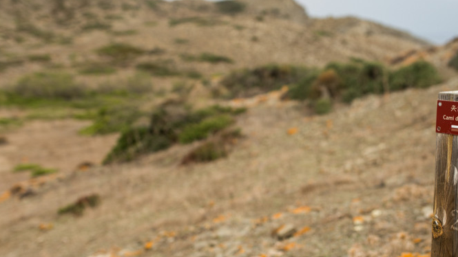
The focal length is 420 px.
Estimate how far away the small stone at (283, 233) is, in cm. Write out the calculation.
Edge pixels: (273, 235), (296, 227)
True size: about 34.0 cm
Apparent size = sqrt((296 - 273)^2 + (235 - 227)^2) = 24 px
Depth = focal length * true size / apparent size = 420 * 34.0 / 24 = 595.0 cm
